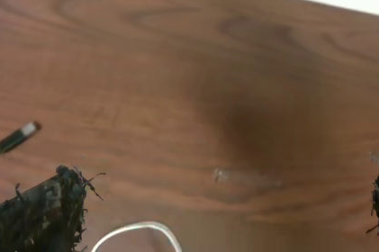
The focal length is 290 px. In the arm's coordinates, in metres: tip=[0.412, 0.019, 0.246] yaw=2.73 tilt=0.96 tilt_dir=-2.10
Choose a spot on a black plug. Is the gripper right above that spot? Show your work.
Black plug: at (22, 134)
Spot straight below the gripper: (184, 237)
Offset right in the image ~ -0.190 m
Offset up in the image ~ 0.100 m
Image right, in the arm's axes = (cos(yaw), sin(yaw)) = (cos(2.73), sin(2.73)) = (-0.916, 0.400)
Image up, in the arm's axes = (-sin(yaw), cos(yaw)) = (-0.400, -0.916)
Move = offset right * image right + offset up * image up = -0.190 * (-0.916, 0.400) + 0.100 * (-0.400, -0.916) = (0.134, -0.168) m
New position = tip + move = (0.412, 0.019) + (0.134, -0.168) = (0.546, -0.149) m
Distance to move = sqrt(0.134**2 + (-0.168)**2) = 0.215 m
Lined up (within 0.02 m)? 0.215 >= 0.02, so no
